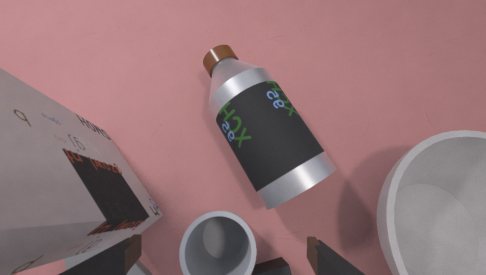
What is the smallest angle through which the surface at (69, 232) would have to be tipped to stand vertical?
0 degrees
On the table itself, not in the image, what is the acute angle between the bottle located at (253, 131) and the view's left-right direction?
60 degrees
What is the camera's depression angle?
72 degrees
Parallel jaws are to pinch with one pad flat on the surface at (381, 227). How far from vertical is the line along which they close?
73 degrees
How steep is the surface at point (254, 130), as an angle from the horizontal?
28 degrees
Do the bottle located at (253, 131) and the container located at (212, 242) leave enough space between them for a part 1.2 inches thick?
No
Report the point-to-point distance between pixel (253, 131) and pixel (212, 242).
3.9 inches
